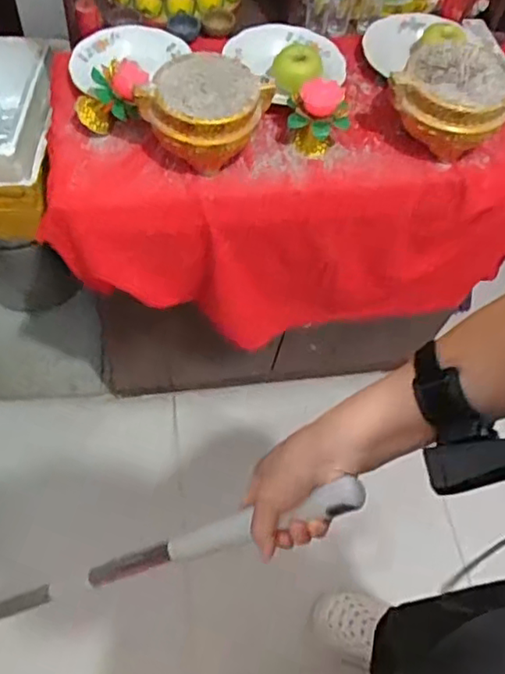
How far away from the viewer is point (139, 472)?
1.574 m

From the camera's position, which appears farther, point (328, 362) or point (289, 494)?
point (328, 362)

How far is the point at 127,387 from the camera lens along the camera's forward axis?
1.497 m

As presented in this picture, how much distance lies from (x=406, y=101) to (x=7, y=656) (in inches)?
49.60

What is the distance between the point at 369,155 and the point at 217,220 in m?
0.251

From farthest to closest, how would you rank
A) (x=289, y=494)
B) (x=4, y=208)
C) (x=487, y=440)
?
(x=4, y=208) → (x=289, y=494) → (x=487, y=440)

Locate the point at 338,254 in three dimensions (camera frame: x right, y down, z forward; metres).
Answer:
(0.136, -0.136, 0.983)

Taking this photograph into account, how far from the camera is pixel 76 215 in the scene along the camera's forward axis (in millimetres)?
815

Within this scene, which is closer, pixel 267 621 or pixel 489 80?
pixel 489 80

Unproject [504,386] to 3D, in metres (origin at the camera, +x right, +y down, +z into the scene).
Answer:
(0.179, 0.032, 0.465)

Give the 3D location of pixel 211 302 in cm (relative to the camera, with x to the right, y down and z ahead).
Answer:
(-7.0, -6.0, 100.8)

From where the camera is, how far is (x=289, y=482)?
1.776 ft

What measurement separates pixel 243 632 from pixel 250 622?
24 millimetres

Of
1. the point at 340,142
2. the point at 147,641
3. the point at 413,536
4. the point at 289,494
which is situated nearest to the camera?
the point at 289,494

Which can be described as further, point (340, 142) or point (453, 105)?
point (340, 142)

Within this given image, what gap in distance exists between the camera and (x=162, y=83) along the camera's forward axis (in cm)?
74.2

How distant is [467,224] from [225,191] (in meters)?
0.392

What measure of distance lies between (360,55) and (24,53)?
69.4cm

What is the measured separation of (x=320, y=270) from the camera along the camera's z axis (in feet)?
3.317

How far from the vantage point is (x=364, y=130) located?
3.023 ft

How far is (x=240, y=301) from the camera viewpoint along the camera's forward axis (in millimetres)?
1031

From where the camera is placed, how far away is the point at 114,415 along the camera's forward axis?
1543mm

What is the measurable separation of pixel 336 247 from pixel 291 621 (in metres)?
0.809
